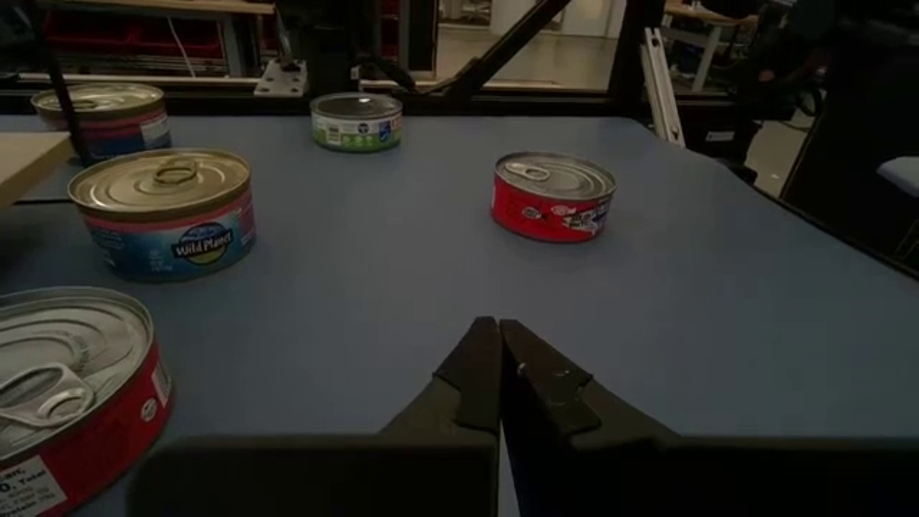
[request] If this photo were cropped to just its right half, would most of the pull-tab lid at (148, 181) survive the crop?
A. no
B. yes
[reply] A
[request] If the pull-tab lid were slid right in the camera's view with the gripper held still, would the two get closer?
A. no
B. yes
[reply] B
